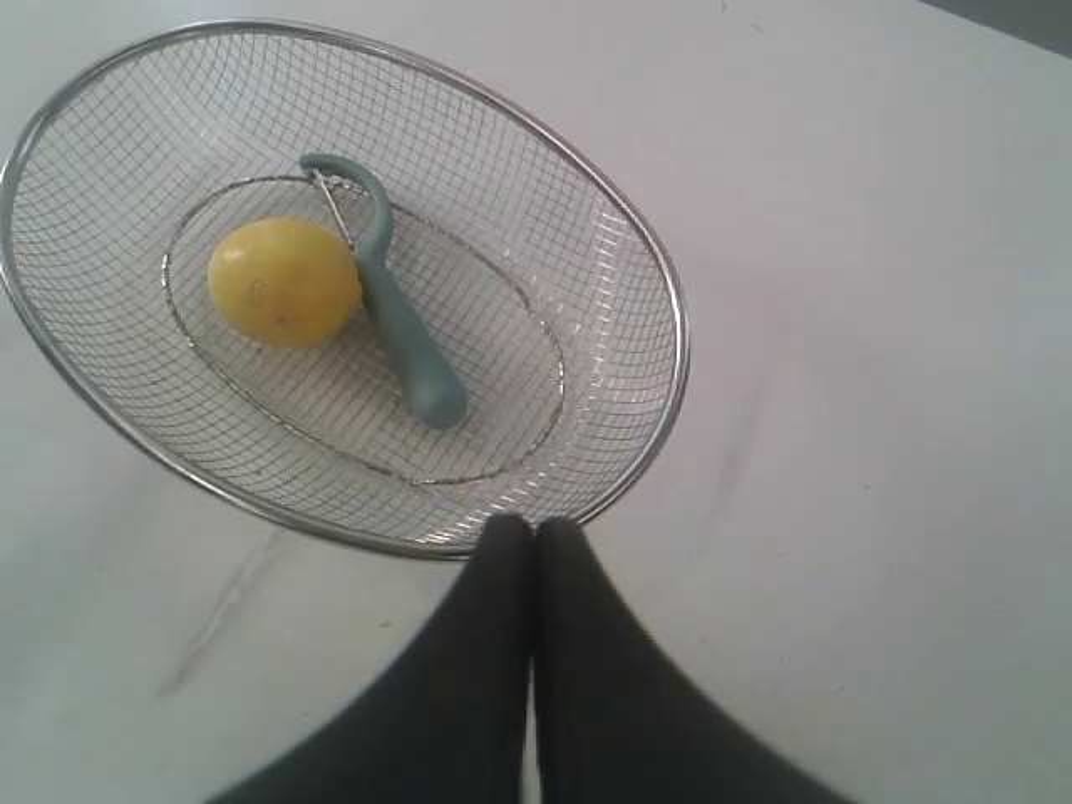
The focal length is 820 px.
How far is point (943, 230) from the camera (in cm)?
43.0
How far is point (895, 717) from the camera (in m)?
0.338
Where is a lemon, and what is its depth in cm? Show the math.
Location: (285, 283)
Endpoints: (208, 283), (359, 283)
Span in the image = 359 - 208 = 151 px
True span ~ 6.3 cm
Distance = focal length * true span / span in the image = 820 * 6.3 / 151 = 34.2 cm
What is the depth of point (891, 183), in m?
0.441
